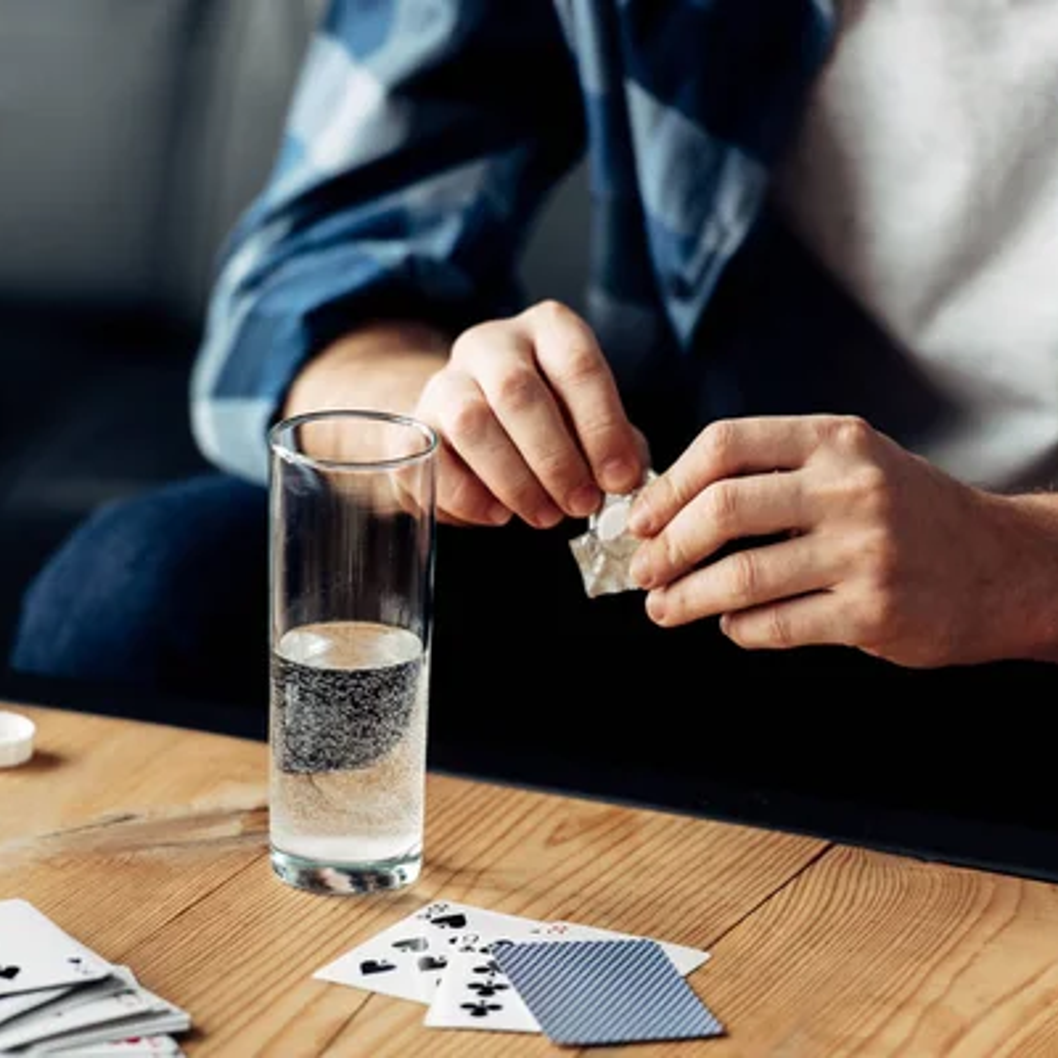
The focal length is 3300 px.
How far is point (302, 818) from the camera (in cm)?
120.6
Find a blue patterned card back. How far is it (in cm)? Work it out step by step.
Pixel: (604, 993)
Endpoints: (498, 964), (723, 1027)
Apparent size = √((723 - 498)² + (1027 - 964)²) = 234 px
Actual size ≈ 8.1 cm
Distance from the camera = focal length · actual size / apparent size = 3300 · 8.1 / 234 = 114.2 cm
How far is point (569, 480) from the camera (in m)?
1.277
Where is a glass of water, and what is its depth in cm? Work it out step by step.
Pixel: (350, 649)
Endpoints: (339, 892), (350, 411)
Apparent size = √((350 - 339)² + (892 - 411)²) = 481 px
Actual size ≈ 17.5 cm
Distance from the camera = focal length · actual size / apparent size = 3300 · 17.5 / 481 = 120.1 cm
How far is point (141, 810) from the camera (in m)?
1.263
